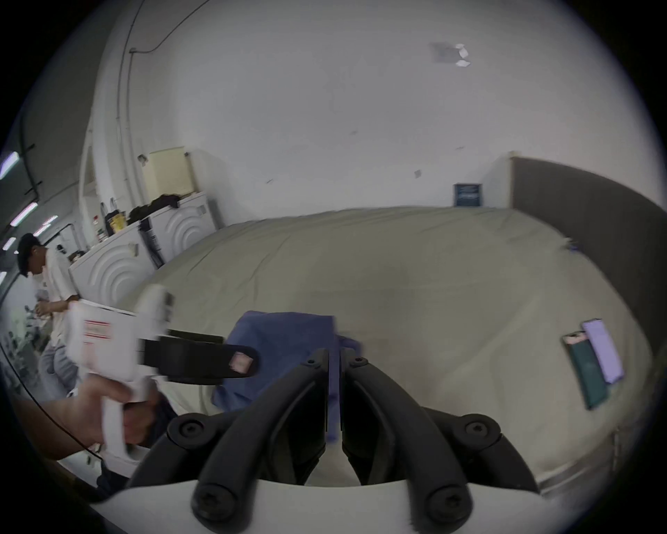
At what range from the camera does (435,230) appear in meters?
0.678

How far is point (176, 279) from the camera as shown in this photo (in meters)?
0.706

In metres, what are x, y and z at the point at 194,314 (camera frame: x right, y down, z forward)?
(-0.398, 0.135, 0.465)

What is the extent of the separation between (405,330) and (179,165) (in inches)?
77.44

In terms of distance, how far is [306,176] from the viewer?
1.192 metres

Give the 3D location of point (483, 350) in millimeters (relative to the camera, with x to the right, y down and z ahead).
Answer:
(248, 138, 246)

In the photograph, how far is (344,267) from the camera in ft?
1.811

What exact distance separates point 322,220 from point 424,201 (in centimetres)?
62.2

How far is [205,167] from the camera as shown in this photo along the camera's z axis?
1.345 meters

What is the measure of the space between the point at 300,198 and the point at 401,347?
120.9cm

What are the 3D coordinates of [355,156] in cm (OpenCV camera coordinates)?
(12.8, -65.7, 104.9)

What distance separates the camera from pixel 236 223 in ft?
5.107

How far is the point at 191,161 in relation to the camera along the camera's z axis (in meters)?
1.340

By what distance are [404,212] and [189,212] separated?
4.868 ft

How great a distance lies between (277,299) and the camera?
0.468 metres

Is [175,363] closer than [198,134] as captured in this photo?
Yes

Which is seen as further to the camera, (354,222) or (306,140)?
(306,140)

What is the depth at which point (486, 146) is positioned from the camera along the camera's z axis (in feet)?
2.525

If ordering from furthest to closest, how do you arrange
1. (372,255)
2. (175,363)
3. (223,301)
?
(372,255) → (223,301) → (175,363)

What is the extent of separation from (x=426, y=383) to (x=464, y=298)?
0.214 m

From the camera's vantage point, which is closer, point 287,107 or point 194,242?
point 287,107

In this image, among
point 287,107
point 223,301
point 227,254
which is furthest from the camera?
point 287,107

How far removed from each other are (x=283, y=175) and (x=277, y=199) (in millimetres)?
189
